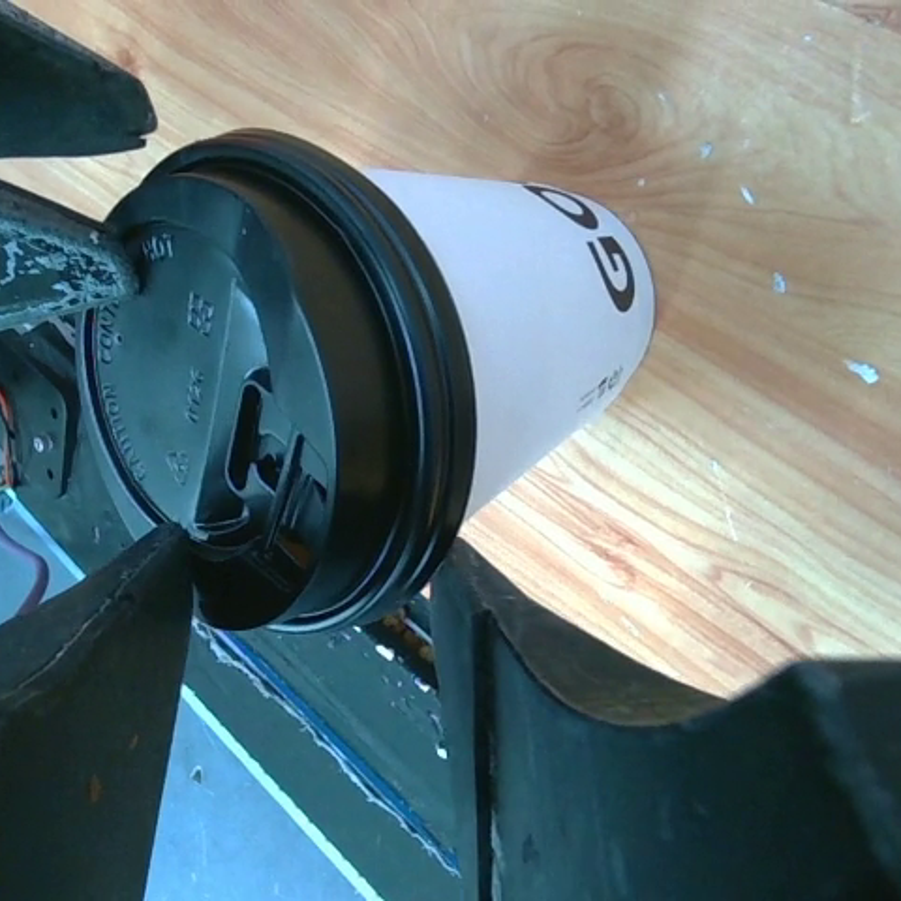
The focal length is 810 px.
How far away from the fingertips is the black lid? In cm, please. Roughly is fine. Spell it out. four centimetres
